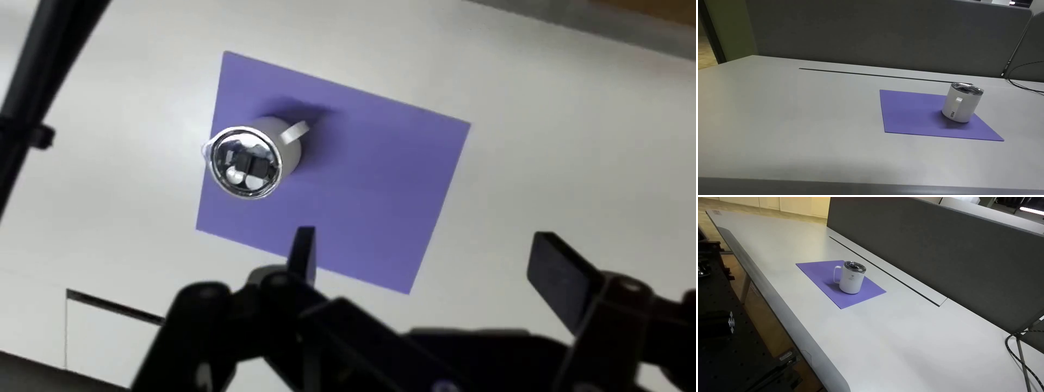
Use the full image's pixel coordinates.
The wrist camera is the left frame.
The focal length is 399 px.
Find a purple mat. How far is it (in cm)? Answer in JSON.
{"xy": [374, 173], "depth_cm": 53.9}
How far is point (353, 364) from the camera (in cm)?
8.1
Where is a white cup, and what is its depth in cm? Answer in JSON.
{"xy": [286, 149], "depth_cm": 46.4}
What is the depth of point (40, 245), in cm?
63.1
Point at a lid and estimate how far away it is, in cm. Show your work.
Position in the image: (245, 146)
Opposite edges: (211, 140), (274, 184)
Size in the image = √((274 − 211)² + (184 − 140)²) = 77 px
Physical size ≈ 8.6 cm
Distance from the camera = focal length × physical size ÷ size in the image = 399 × 8.6 ÷ 77 = 44.6 cm
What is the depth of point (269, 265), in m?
0.555
